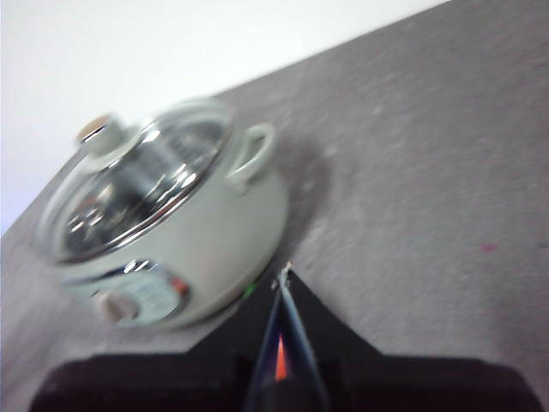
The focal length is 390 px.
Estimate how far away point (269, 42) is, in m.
0.78
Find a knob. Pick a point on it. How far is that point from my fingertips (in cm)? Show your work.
Where the fingertips would meet: at (281, 279), depth ≈ 13.4 cm
Knob: at (115, 306), depth ≈ 33.4 cm
Forward = object depth - fingertip depth = 33.4 - 13.4 = 20.0 cm
Right of the fingertips ≈ -14.3 cm
Down from the fingertips ≈ 6.2 cm
Distance = √(forward² + right² + down²) = √(20.0² + (-14.3)² + 6.2²) = 25.4 cm
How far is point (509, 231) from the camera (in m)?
0.31
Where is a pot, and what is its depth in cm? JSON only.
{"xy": [165, 222], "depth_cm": 30.9}
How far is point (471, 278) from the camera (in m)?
0.30
